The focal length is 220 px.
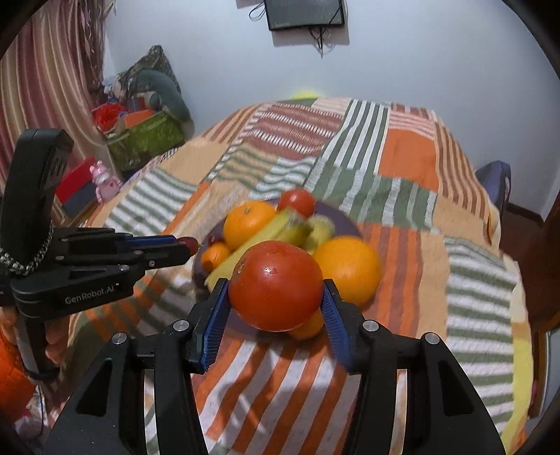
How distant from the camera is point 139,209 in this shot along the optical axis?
1.092ft

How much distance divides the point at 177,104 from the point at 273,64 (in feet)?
2.36

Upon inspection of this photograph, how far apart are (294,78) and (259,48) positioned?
28.4 cm

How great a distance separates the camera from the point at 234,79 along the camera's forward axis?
1.09 meters

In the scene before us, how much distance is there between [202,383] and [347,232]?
0.689ft

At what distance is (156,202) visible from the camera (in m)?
0.35

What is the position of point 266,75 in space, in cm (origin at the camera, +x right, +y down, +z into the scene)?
(-4.2, -91.4, 102.1)

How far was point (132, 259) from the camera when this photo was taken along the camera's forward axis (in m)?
0.11

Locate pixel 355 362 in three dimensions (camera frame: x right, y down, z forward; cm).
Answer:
(2.8, 4.4, 6.0)

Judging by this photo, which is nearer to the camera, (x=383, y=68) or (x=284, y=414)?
(x=284, y=414)

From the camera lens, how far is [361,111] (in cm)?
43.6

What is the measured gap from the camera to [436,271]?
6.95 inches

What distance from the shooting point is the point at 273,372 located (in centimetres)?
15.1

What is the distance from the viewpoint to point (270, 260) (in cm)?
10.3

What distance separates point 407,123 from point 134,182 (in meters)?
0.61

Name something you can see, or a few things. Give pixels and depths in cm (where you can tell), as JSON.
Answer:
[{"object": "striped curtain", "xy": [46, 77]}, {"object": "large red tomato", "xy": [277, 285], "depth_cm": 9.7}]

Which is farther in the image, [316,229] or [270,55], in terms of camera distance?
[270,55]
